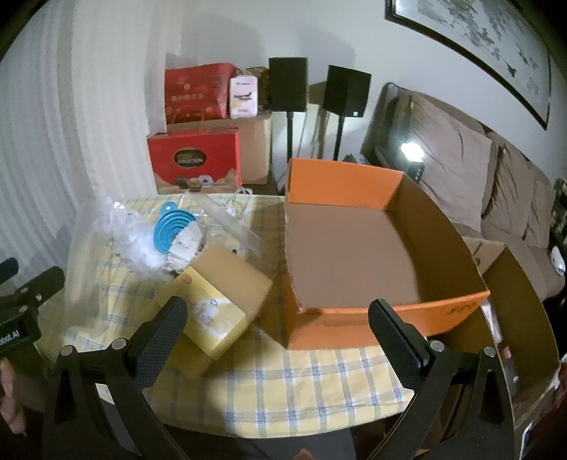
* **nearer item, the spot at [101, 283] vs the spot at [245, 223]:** the spot at [101, 283]
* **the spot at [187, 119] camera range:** 61.9 centimetres
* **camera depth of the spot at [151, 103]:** 55.4 centimetres
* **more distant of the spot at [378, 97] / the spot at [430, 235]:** the spot at [378, 97]
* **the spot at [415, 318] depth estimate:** 16.2 centimetres
